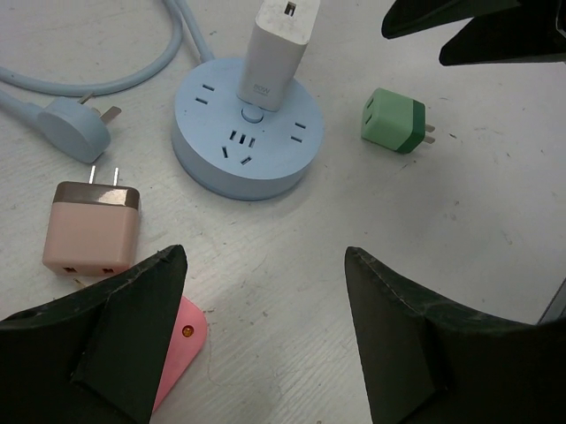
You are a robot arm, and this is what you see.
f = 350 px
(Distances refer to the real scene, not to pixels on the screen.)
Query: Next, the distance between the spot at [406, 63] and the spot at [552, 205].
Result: 195 millimeters
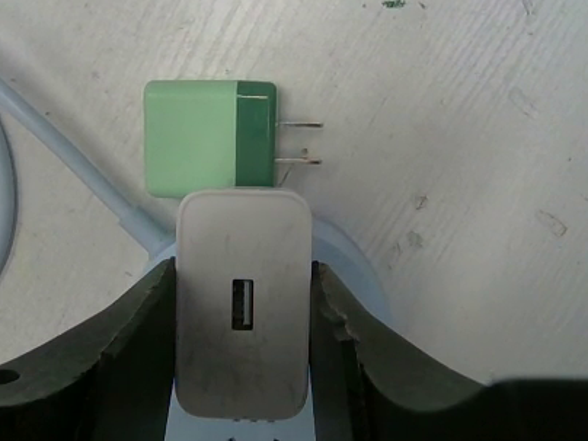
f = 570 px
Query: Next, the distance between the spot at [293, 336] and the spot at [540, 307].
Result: 140 millimeters
